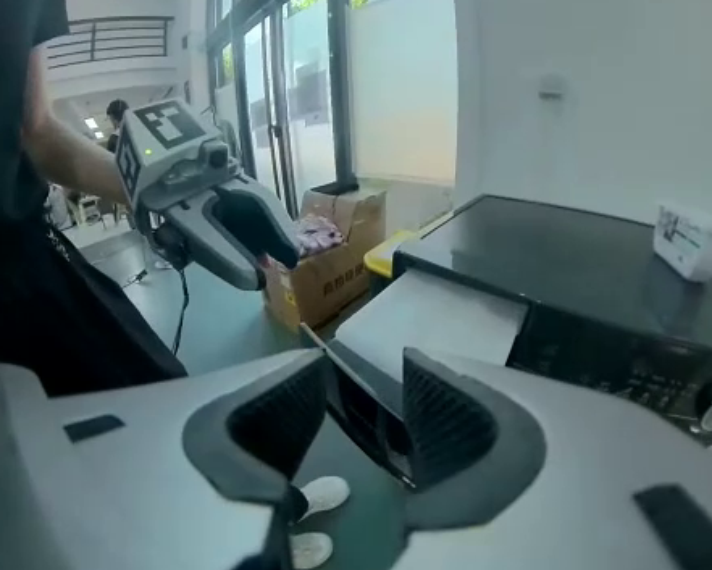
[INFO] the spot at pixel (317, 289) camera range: 48 inches
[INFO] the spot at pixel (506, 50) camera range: 21 inches
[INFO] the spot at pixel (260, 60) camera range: 65 inches
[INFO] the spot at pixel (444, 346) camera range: 10 inches
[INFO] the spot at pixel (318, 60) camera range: 52 inches
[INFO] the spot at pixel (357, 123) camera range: 57 inches
